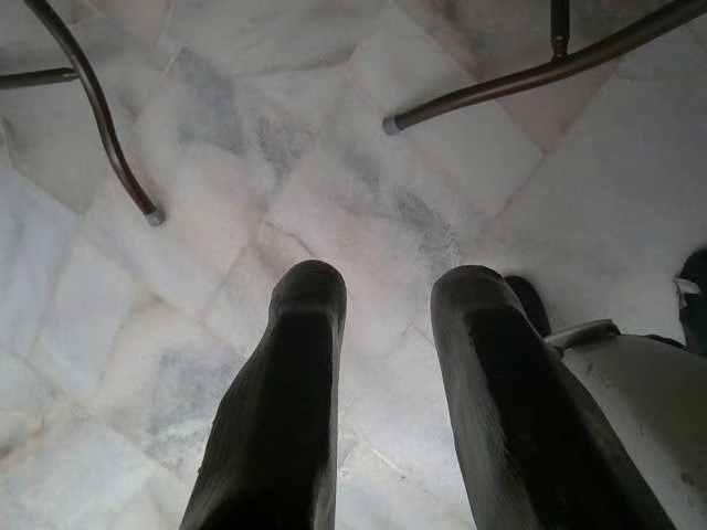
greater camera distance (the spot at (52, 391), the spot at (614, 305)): spot at (52, 391)
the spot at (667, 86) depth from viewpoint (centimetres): 56
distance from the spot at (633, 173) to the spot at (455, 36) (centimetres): 29
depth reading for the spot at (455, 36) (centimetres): 60
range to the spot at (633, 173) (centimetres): 57
